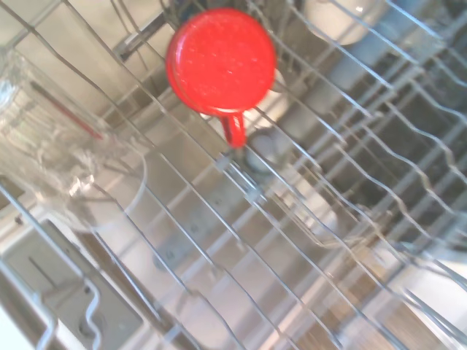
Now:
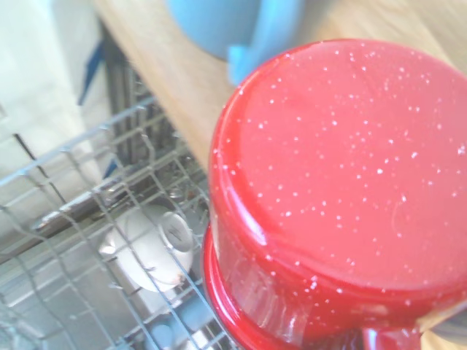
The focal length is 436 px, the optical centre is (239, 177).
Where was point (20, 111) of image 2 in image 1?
out of view
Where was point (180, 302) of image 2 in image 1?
[287, 104]
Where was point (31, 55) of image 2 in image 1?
out of view
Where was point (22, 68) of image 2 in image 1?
out of view
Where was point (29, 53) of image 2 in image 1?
out of view
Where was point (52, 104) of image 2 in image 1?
out of view
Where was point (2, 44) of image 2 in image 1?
out of view
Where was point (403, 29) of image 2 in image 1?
out of view
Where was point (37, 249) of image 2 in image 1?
[133, 119]
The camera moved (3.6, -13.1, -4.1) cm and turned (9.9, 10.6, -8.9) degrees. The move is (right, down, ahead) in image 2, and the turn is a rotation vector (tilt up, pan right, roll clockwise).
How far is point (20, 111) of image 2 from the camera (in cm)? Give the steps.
Match in image 1: out of view, so can't triangulate
Depth by eye ≈ 42.3 cm
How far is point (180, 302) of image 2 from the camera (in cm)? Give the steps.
Match in image 1: (287, 104)
Lens distortion: small
Without the rotation = (287, 104) rotated by (-9.9, -10.6, 8.9) degrees = (211, 182)
Disparity in y = 182 - 302 = -120 px
Pixels from centre = 182 - 177 = 5 px
Depth = (focal length * move down - pixels from centre * move ahead) / disparity = (436 * (-13.1) - 5 * (-4.1)) / (-120) = (-5711.6 - (-20.5)) / (-120) = -5691.1 / (-120) = 47.4 cm
